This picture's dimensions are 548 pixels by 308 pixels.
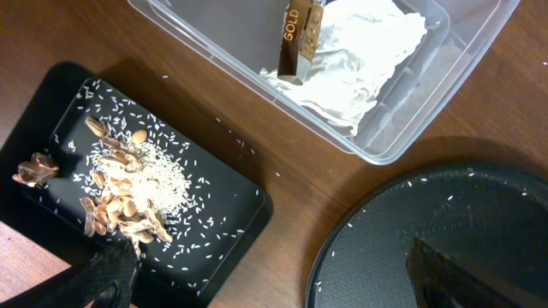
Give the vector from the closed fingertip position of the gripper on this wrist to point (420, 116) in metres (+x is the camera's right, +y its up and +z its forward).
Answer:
(0.118, 0.064, 0.127)

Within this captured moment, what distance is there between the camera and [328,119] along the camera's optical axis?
0.315 m

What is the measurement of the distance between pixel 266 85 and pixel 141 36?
6.97 inches

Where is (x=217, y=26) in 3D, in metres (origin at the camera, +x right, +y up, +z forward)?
(-0.066, 0.146, 0.314)

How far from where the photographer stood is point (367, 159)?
22.4cm

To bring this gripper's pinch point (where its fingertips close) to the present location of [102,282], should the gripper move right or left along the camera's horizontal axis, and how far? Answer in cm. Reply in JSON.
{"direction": "left", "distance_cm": 4.7}

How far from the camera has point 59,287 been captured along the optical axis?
6.3cm

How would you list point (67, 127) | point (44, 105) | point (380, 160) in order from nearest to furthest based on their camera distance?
1. point (380, 160)
2. point (44, 105)
3. point (67, 127)

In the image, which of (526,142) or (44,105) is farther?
(526,142)

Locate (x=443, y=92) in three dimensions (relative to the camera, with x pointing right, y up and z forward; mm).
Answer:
(134, 49, 218)

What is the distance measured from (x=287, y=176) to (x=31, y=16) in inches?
13.63

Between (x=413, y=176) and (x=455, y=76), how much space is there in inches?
5.50

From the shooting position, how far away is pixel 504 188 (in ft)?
1.077

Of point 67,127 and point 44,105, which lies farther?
point 67,127

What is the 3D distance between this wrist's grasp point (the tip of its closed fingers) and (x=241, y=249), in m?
0.249

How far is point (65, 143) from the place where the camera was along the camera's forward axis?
32.4 centimetres

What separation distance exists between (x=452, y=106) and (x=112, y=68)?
1.310 feet

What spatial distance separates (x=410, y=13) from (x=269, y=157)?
0.727 feet

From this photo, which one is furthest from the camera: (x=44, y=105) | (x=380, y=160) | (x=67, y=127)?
(x=67, y=127)

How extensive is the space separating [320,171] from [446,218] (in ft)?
0.534

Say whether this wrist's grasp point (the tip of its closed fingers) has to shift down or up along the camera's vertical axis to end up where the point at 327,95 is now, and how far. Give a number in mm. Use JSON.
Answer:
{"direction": "up", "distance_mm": 98}

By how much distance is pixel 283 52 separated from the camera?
0.883 feet

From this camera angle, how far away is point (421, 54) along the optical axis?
31.3 cm

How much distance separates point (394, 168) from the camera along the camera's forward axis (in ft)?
1.085

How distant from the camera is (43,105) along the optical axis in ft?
0.969

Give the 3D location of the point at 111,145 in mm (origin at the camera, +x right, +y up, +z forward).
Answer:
(-190, 11, 322)
